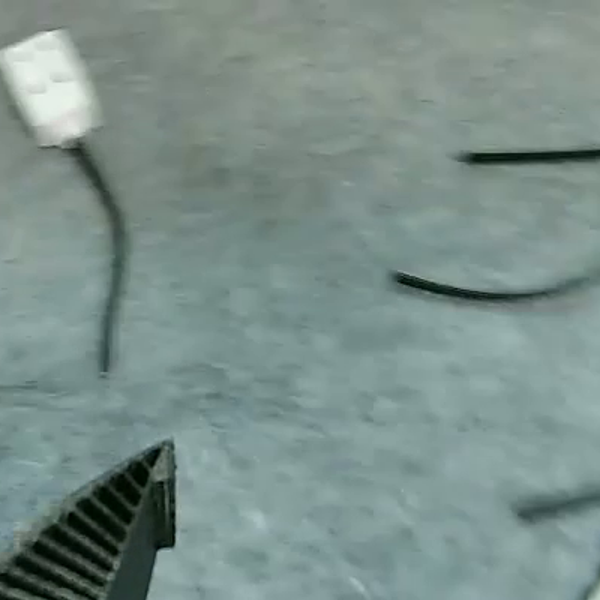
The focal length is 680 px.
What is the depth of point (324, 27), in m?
0.309
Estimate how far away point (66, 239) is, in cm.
28.2
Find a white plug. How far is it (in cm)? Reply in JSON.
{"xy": [44, 71], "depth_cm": 29.8}
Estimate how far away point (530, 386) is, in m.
0.229
